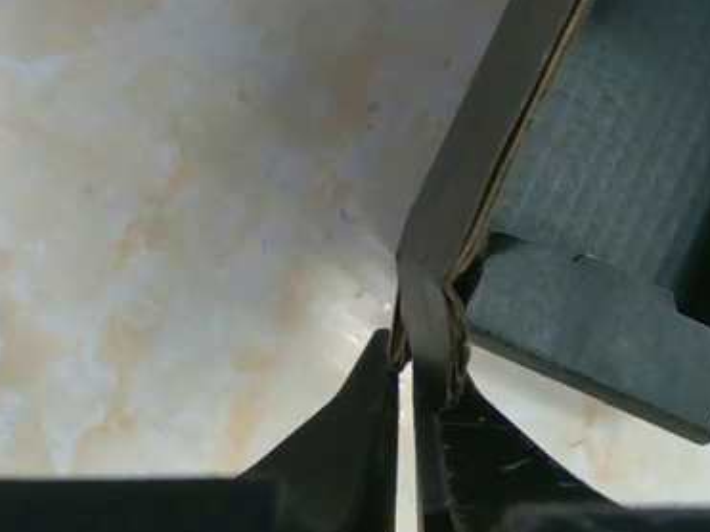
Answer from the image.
Based on this photo, what's the distance between the spot at pixel (x=31, y=437) and the spot at pixel (x=280, y=43)? Answer in millimeters. Leave out the unit.
110
Could you estimate how far the spot at pixel (x=395, y=142) is from the camera? Answer in millimeters. Leave out the unit.
208
How far is the spot at pixel (x=280, y=43) beyond the spot at pixel (x=376, y=414) as seen from the camera? Answer in millimeters. Leave out the unit.
96
how far away is the spot at pixel (x=395, y=142) from the spot at pixel (x=127, y=173)
Answer in millimeters. Leave out the unit.
65
